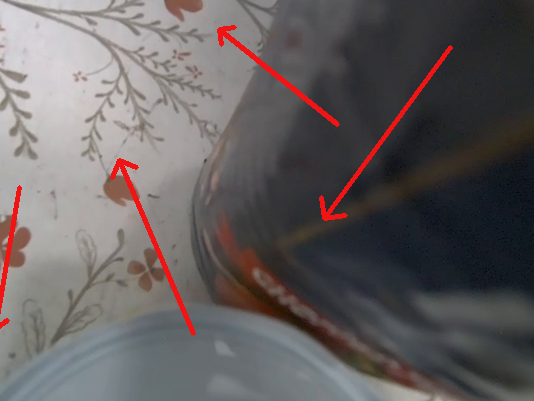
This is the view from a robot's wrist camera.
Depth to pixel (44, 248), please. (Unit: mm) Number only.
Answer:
96
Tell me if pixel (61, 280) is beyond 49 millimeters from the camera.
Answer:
yes
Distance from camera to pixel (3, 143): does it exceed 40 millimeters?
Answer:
yes
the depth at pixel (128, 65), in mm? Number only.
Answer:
119
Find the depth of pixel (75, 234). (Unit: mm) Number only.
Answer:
100
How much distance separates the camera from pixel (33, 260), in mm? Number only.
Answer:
94
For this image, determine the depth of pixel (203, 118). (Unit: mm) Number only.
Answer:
123
